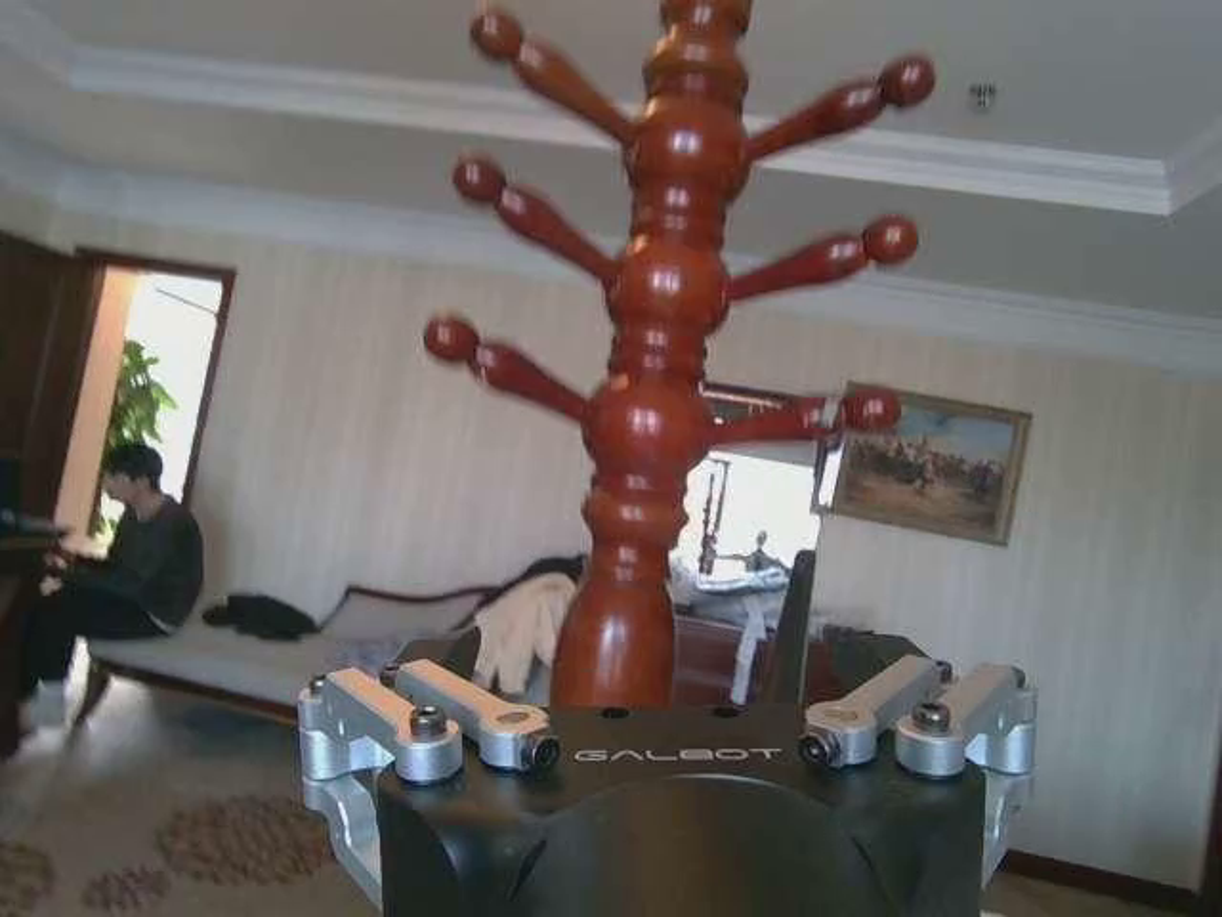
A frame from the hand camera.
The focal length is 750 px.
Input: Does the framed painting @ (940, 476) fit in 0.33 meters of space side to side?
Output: Nope
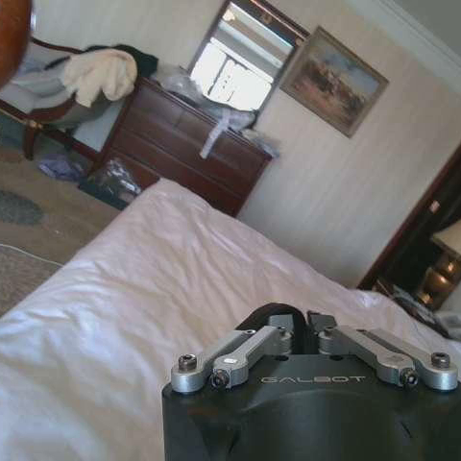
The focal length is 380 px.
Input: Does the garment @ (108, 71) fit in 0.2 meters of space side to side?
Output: Nope
